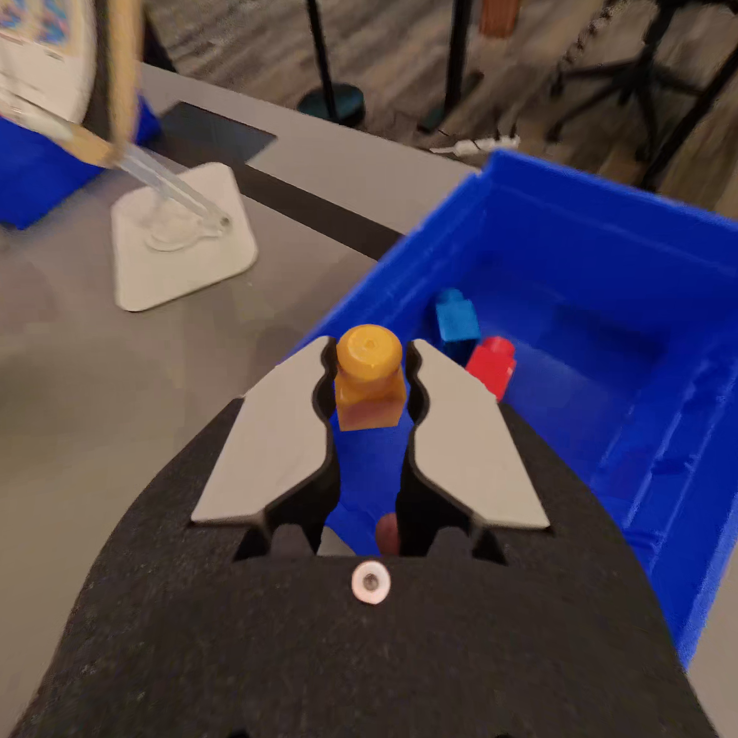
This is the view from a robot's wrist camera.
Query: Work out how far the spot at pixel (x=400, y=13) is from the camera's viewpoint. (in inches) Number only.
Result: 87.3
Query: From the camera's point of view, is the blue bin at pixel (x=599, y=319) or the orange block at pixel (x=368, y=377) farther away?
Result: blue bin
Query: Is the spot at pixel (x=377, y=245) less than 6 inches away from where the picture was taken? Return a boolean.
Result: False
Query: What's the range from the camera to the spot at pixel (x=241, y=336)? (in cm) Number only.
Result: 32.2
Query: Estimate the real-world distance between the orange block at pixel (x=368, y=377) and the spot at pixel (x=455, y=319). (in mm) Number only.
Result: 161
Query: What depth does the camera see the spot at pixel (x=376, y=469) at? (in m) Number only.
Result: 0.250
